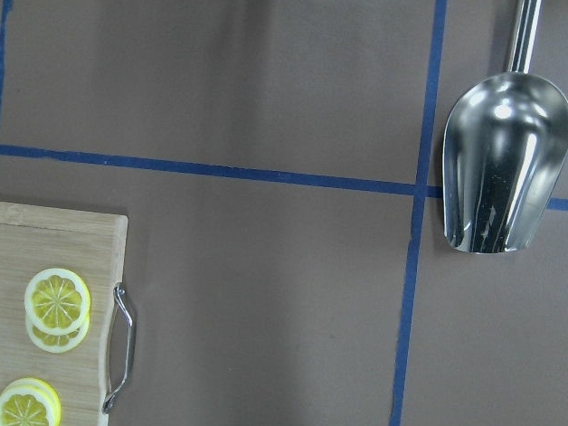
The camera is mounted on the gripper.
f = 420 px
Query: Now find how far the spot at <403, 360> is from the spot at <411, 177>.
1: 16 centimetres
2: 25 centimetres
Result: 1
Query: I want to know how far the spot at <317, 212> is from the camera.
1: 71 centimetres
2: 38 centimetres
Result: 2
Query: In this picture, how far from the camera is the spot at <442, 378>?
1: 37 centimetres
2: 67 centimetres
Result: 1
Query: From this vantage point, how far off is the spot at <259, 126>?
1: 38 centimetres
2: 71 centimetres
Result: 1
